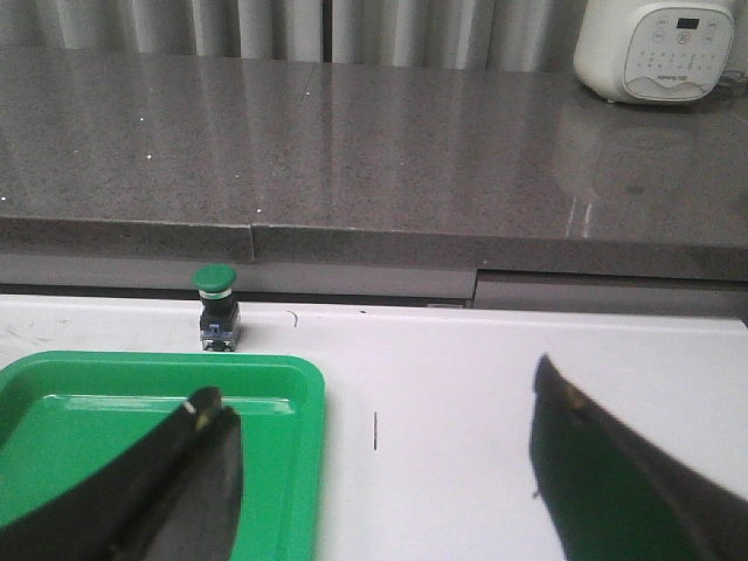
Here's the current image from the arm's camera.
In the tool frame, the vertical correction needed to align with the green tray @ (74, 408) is 20 centimetres down.
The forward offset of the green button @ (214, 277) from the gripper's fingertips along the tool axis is 37 centimetres.
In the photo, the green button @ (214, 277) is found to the left of the gripper.
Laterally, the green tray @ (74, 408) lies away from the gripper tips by 25 centimetres to the left.
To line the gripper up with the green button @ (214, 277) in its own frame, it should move 14 centimetres to the left and 12 centimetres down.
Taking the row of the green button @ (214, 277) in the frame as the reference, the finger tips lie below it.
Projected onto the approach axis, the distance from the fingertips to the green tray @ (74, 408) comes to 30 centimetres.
